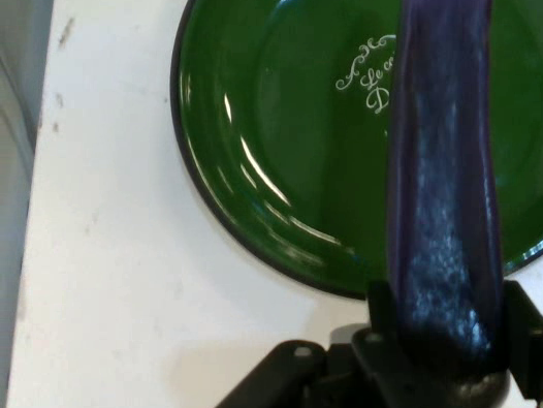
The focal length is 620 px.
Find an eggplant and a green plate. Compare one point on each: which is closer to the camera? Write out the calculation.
Eggplant: pixel (444, 230), depth ≈ 16.4 cm
Green plate: pixel (285, 48), depth ≈ 34.1 cm
Compare the depths: 16.4 < 34.1
Closer to the camera: eggplant
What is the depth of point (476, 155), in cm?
16.5
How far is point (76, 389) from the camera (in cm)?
32.9
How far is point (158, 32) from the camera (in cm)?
35.3
